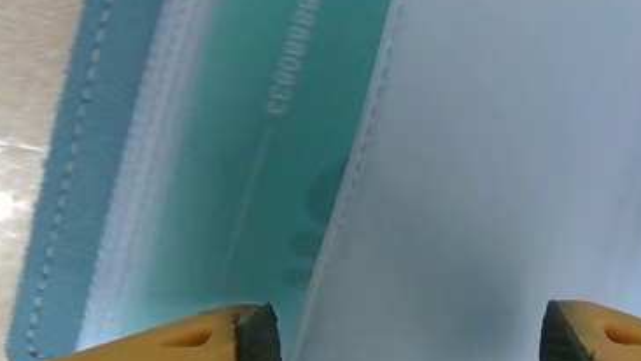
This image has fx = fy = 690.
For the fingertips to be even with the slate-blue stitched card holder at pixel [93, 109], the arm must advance 1.8 cm.
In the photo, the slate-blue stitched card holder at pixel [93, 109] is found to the left of the gripper.
